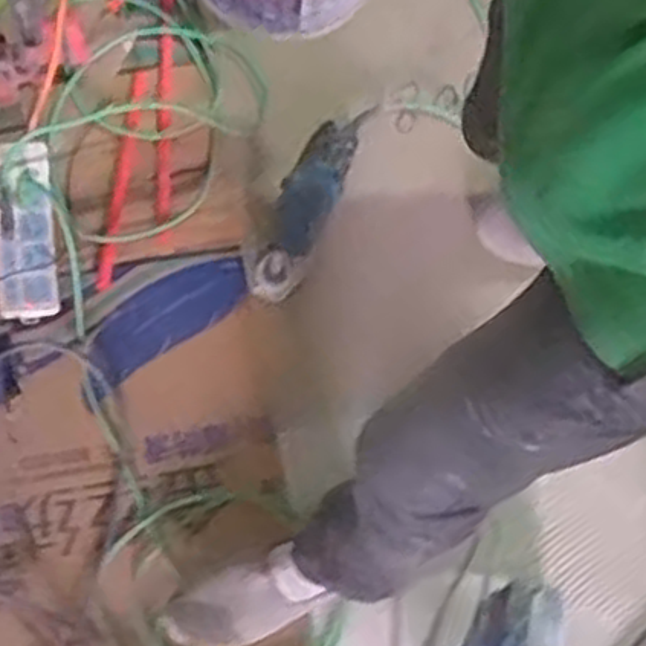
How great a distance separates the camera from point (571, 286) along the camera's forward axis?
62.9cm

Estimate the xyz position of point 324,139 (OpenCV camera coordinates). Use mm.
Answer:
(1, -242, 1342)

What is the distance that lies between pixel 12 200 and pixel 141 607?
0.519 meters

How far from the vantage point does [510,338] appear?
2.390 ft

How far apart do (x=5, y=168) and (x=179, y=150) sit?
0.225m

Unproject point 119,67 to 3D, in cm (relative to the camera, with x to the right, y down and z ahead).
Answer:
(-27.2, -34.2, 134.3)

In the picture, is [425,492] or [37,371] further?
[37,371]

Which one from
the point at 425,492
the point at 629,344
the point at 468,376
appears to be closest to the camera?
the point at 629,344

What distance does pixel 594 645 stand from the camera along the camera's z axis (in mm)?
1225

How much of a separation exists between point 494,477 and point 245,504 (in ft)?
1.774

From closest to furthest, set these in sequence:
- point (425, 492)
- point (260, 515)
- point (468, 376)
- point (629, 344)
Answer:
point (629, 344), point (468, 376), point (425, 492), point (260, 515)

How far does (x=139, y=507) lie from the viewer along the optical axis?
1239 millimetres

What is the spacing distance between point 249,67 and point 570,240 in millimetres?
881

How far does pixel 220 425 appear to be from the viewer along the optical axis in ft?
4.193

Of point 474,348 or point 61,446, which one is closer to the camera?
point 474,348

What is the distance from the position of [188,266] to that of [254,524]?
1.094 feet

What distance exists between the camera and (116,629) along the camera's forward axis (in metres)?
1.189

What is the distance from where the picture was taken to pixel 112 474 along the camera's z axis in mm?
1249

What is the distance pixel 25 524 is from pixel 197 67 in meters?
0.631

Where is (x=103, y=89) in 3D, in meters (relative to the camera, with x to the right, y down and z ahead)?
(-0.293, -0.311, 1.336)

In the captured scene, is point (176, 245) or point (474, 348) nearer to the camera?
point (474, 348)

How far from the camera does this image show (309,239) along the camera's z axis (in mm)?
1314

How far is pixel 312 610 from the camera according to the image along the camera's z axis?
1199mm
